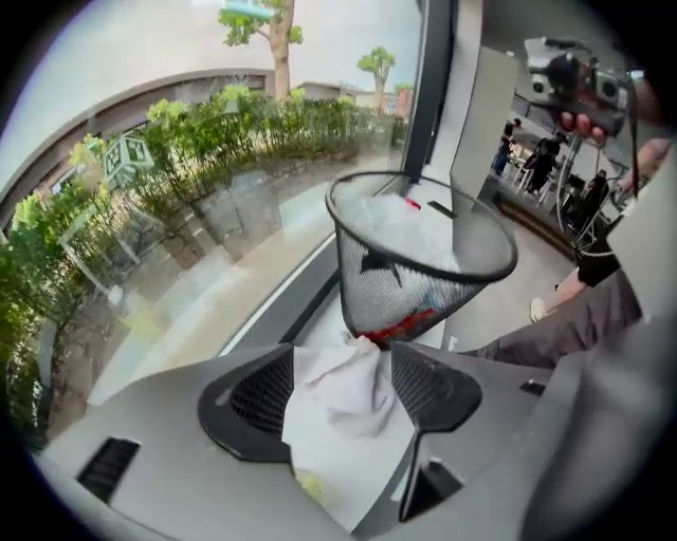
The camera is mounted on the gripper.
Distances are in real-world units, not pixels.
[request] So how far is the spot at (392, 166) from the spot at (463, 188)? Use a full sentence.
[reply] Going straight from the spot at (392, 166) to the spot at (463, 188) covers 111 centimetres.
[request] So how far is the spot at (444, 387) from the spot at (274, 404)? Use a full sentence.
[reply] Going straight from the spot at (444, 387) to the spot at (274, 404) covers 8 centimetres.
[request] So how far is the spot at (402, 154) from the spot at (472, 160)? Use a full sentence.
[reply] Going straight from the spot at (402, 154) to the spot at (472, 160) covers 101 centimetres.
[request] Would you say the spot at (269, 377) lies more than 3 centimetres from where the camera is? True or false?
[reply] True
